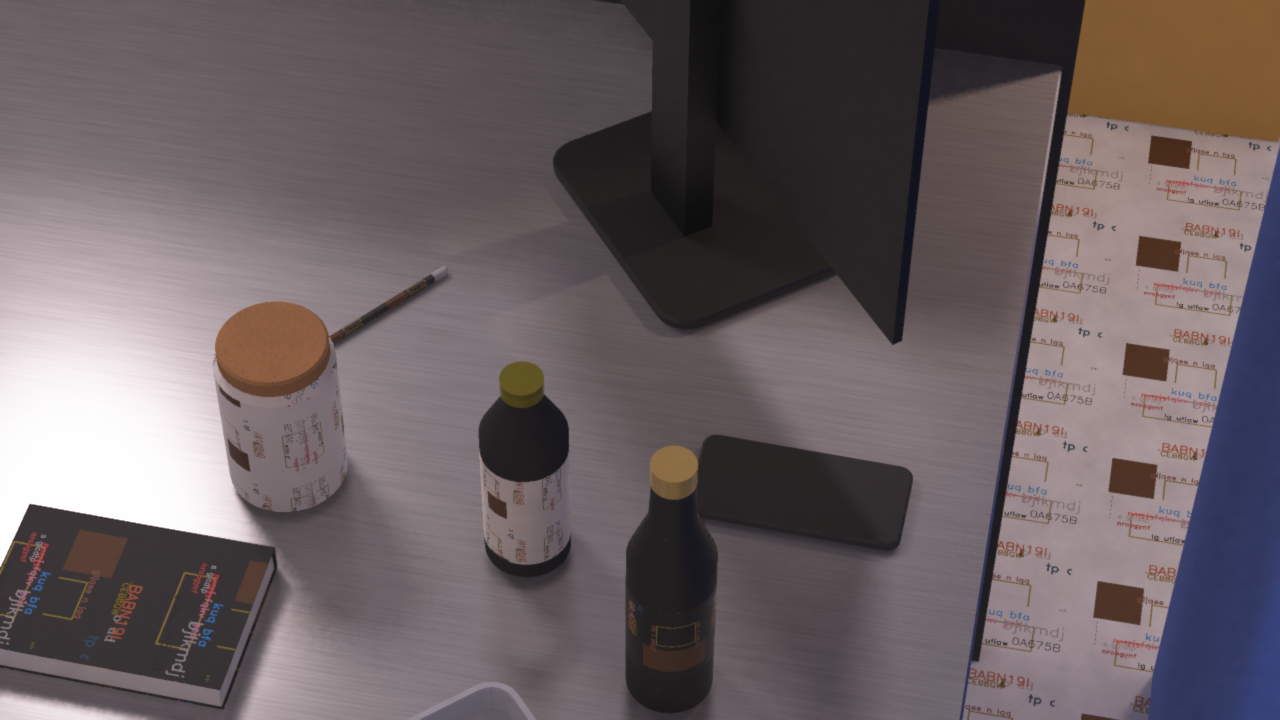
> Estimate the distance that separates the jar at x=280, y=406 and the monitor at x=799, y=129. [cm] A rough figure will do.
~41 cm.
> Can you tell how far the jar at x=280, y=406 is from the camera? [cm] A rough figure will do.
~198 cm.
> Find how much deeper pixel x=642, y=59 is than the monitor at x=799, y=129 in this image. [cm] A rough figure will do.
~36 cm.
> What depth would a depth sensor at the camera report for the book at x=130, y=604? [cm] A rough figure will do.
~199 cm.
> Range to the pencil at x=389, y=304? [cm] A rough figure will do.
~220 cm.
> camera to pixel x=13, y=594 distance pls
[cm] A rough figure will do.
~200 cm.
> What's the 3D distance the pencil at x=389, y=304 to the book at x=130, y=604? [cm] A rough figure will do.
~34 cm.
